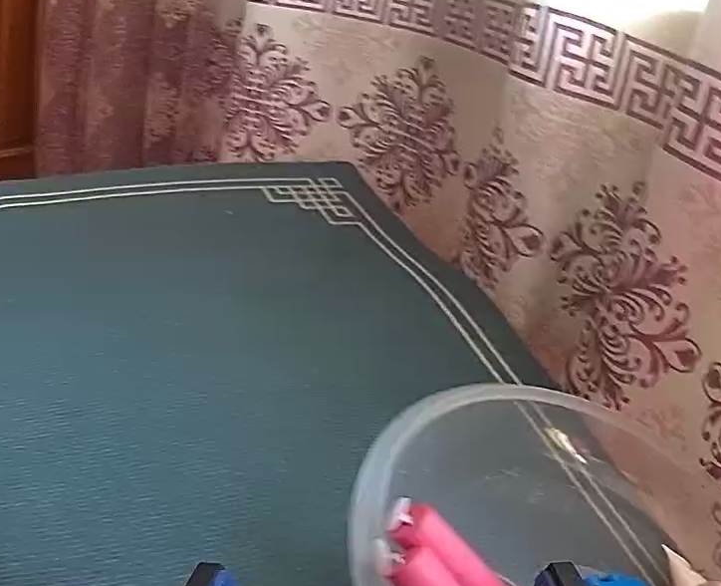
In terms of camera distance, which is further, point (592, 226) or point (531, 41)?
point (592, 226)

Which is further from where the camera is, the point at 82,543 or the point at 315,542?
the point at 315,542

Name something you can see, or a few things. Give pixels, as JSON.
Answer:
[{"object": "clear plastic bowl", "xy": [391, 470]}]

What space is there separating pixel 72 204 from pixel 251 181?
15.3 centimetres

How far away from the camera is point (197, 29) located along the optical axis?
27.00 inches

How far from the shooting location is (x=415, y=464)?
23.6cm

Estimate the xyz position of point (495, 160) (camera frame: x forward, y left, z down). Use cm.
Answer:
(38.5, -8.5, -8.7)

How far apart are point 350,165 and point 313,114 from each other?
0.203 ft

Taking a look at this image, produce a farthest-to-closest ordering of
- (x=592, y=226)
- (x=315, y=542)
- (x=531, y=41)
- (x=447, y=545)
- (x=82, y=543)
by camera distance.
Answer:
(x=592, y=226), (x=531, y=41), (x=315, y=542), (x=82, y=543), (x=447, y=545)

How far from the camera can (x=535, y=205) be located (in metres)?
0.364

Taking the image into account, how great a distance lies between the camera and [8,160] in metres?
1.153

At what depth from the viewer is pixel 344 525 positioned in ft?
0.779

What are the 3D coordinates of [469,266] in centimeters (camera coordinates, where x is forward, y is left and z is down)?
(43.3, -7.7, -2.0)

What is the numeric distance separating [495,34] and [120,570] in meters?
0.434

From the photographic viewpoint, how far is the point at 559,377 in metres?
0.362

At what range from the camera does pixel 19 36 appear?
1.039m

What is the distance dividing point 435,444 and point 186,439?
110 millimetres

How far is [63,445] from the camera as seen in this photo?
24.0 centimetres
